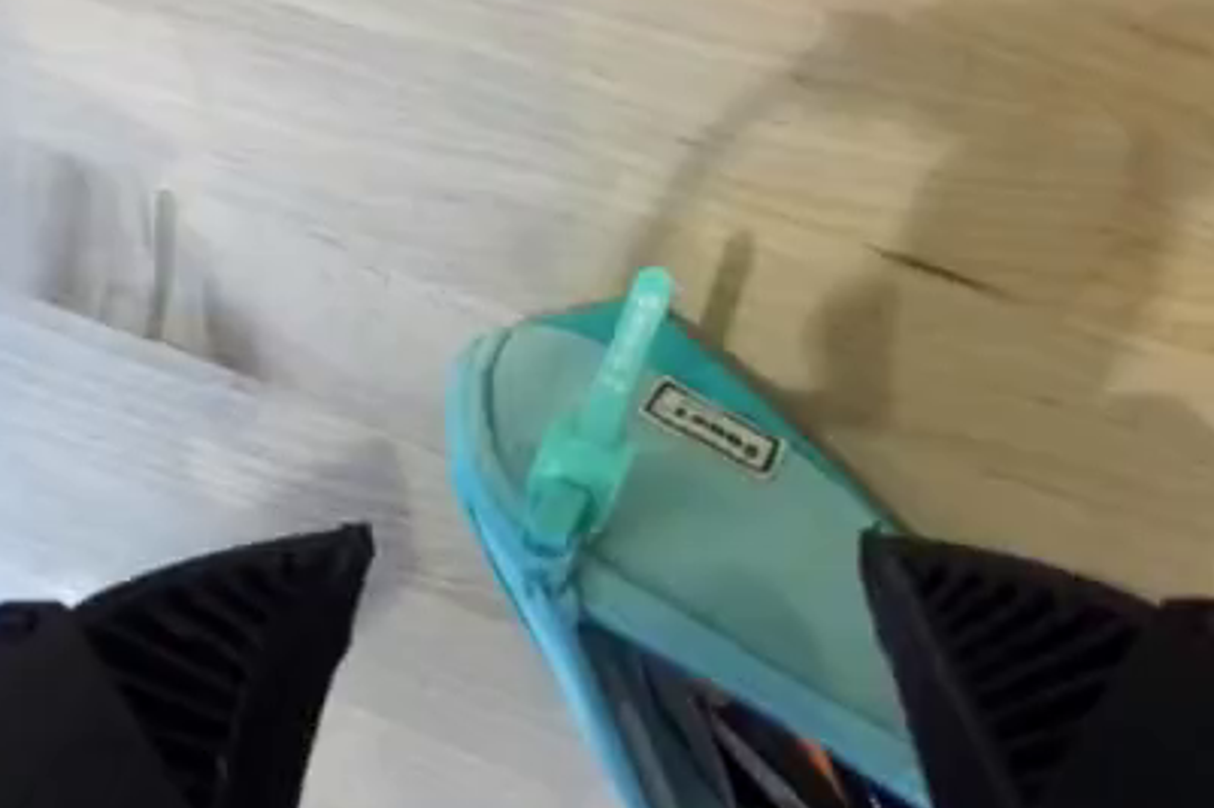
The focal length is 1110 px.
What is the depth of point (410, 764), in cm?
35.0
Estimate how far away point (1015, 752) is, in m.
0.113
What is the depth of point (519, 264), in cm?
30.5
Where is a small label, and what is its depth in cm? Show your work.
Location: (682, 410)
Endpoints: (652, 395), (776, 459)
Size in the image = sqrt((776 - 652)^2 + (459 - 395)^2) = 140 px
True size ≈ 3.3 cm
Distance from the camera = focal length * true size / size in the image = 1110 * 3.3 / 140 = 26.2 cm
